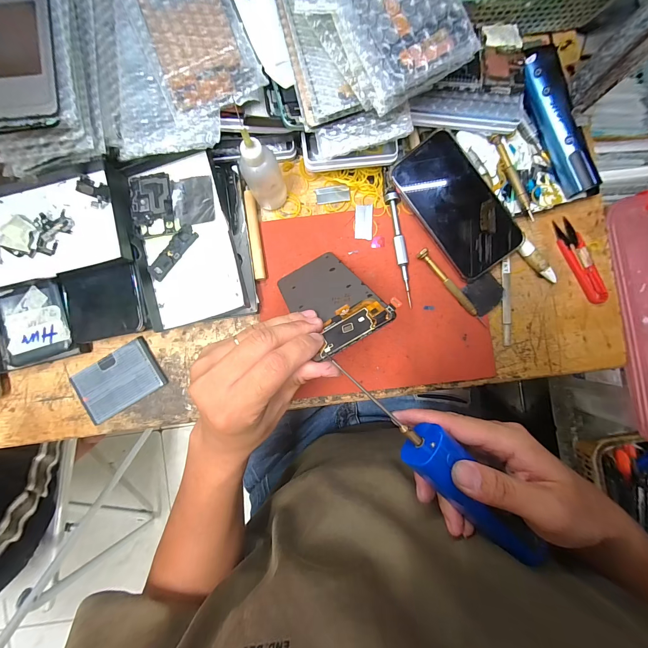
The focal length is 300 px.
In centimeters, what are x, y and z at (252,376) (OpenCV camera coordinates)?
(-4.5, 3.3, 19.1)

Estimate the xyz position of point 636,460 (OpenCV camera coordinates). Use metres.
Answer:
(0.491, 0.215, 0.472)

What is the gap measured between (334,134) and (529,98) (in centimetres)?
22.6

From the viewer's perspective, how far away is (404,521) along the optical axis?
0.268 metres

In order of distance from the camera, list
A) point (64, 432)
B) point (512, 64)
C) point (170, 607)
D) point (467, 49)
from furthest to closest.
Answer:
1. point (64, 432)
2. point (512, 64)
3. point (170, 607)
4. point (467, 49)

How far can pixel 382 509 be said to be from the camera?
282mm

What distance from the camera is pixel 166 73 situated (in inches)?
10.42

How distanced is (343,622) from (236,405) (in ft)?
0.514

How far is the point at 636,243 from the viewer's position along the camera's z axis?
36.9 cm

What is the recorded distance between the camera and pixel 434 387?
34.1 centimetres

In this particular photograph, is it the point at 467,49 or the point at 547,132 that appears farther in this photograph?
the point at 547,132

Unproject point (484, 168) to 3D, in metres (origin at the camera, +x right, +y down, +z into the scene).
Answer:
(0.170, -0.166, 0.320)

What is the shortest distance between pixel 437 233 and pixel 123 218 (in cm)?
32.7

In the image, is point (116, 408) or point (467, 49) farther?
point (116, 408)

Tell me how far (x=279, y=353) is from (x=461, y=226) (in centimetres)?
24.7

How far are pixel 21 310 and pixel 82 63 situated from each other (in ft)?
0.804

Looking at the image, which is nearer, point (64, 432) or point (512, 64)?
point (512, 64)

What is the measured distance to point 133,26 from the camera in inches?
10.51

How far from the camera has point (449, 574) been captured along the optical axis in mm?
222

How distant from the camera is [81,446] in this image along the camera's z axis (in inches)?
33.62

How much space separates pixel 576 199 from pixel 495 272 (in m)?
0.119

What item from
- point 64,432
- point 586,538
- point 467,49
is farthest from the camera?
point 64,432

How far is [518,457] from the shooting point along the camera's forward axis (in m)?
0.214
